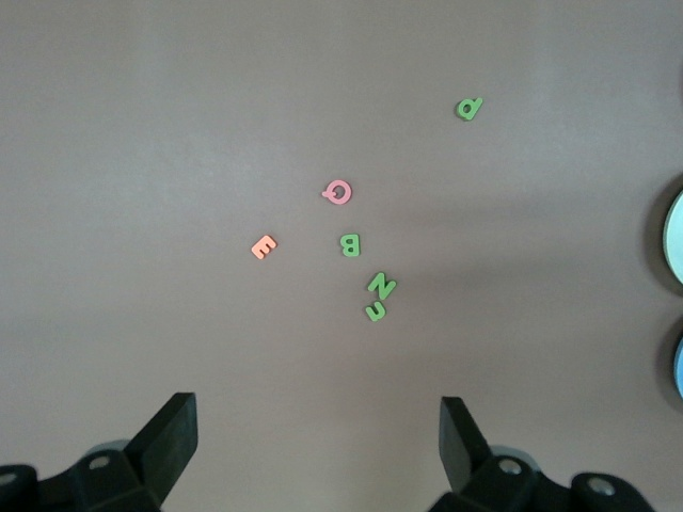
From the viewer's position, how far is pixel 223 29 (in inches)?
21.11

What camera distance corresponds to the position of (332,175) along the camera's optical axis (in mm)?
568

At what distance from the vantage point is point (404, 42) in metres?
0.542

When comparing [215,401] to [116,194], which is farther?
[215,401]

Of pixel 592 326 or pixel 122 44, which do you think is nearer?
pixel 122 44

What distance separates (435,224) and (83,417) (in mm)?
600

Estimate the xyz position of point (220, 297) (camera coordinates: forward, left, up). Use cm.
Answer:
(59.4, 17.9, -5.2)

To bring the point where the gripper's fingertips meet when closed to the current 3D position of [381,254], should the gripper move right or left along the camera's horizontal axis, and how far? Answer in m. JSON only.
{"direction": "right", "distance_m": 0.062}

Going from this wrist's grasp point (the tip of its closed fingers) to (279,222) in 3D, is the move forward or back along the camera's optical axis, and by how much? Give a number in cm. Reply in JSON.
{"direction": "forward", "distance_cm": 41.3}

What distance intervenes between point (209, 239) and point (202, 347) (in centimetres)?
16.0

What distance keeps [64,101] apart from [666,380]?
3.131ft

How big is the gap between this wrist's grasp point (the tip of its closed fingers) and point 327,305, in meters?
0.434

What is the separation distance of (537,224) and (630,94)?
0.211 meters

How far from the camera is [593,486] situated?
9.6cm

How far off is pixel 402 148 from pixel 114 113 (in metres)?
0.391

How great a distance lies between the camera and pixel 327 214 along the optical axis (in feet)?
1.893

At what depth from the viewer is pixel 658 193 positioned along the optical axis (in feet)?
1.900

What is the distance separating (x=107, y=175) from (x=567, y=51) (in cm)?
64.4

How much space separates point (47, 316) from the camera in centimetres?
59.5

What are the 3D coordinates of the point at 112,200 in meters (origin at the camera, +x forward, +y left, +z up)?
(0.569, 0.322, 0.084)

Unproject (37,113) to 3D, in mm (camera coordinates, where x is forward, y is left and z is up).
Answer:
(549, 411, 197)

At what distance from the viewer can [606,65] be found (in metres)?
0.551

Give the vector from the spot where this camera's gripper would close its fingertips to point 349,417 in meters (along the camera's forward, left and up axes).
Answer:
(0.463, -0.017, -0.177)

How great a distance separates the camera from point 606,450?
64.3cm
